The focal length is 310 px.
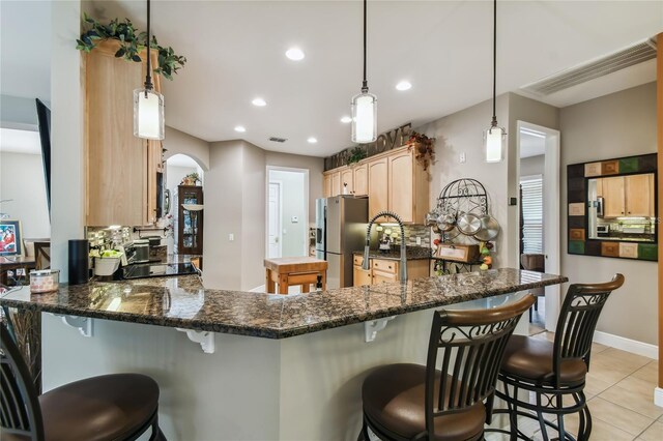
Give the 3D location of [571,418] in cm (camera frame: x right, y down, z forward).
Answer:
(170, 141, 219)

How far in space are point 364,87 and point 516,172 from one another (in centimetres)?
250

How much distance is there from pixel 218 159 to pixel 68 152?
370 cm

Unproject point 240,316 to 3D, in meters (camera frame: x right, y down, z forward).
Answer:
(-0.33, 0.34, 1.11)

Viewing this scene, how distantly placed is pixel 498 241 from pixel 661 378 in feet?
5.11

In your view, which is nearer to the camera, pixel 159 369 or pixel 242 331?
pixel 242 331

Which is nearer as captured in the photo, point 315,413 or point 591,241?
point 315,413

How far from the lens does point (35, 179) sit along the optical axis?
6371 mm

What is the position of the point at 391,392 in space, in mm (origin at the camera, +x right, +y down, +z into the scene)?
(226, 654, 1168)

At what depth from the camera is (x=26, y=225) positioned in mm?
6277

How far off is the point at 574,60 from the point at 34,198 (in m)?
9.04

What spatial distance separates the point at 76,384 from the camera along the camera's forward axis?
3.95ft

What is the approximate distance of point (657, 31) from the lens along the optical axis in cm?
225

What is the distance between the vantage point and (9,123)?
367cm

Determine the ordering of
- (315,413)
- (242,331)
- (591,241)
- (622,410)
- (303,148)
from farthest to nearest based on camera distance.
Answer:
(303,148) → (591,241) → (622,410) → (315,413) → (242,331)

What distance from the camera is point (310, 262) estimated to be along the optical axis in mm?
4039

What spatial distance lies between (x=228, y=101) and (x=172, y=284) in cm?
225

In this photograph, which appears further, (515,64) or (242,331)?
(515,64)

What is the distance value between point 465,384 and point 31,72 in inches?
177

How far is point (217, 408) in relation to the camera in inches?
50.3

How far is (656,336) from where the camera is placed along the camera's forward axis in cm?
304

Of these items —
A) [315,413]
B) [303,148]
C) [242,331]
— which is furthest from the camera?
[303,148]

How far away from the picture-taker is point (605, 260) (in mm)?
3365
